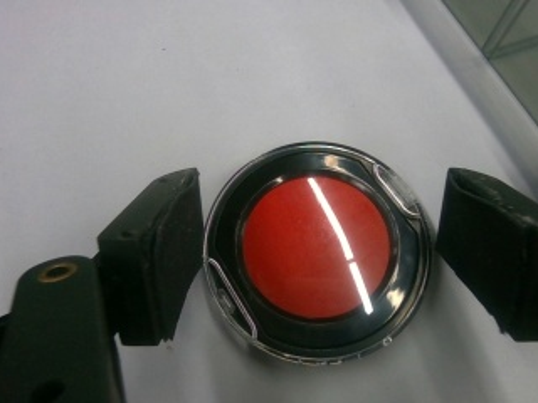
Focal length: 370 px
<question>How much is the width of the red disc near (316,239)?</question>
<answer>36 mm</answer>
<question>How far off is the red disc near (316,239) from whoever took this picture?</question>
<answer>90 mm</answer>
